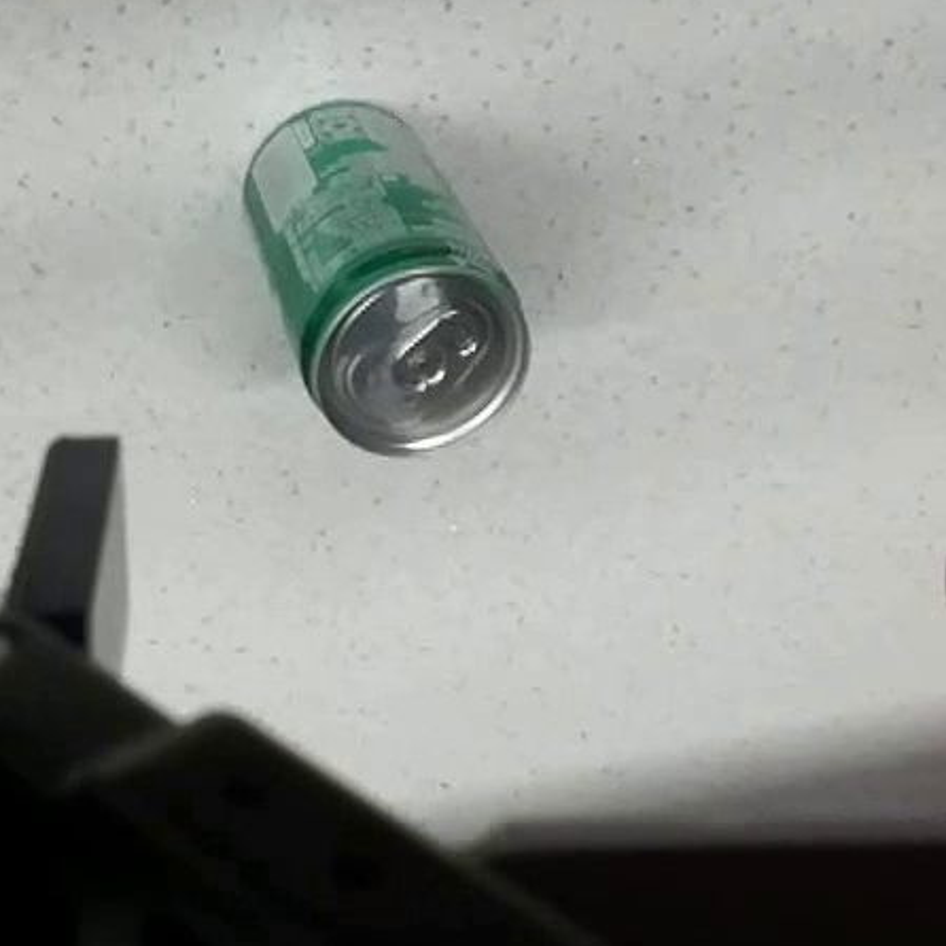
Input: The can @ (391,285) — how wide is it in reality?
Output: Close to 5.2 centimetres.
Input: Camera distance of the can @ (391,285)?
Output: I'd say 36.3 centimetres.
